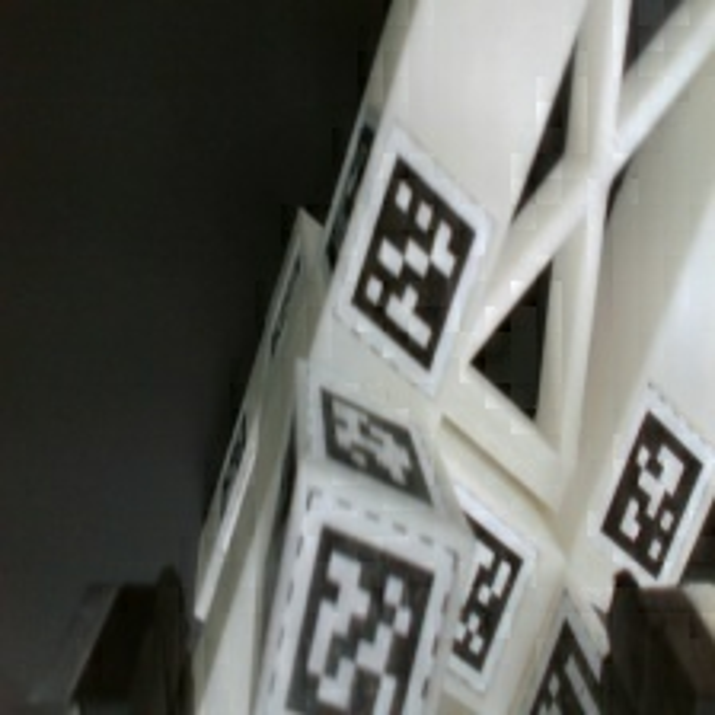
Q1. In terms of depth, which comes first from the camera: the large square black-and-white tag located at 419,240 or the large tagged block located at 375,544? Return JSON.
A1. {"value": "large tagged block"}

Q2. What would you say the width of the large square black-and-white tag located at 419,240 is? (Unit: centimetres) Return JSON.
A2. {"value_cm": 2.5}

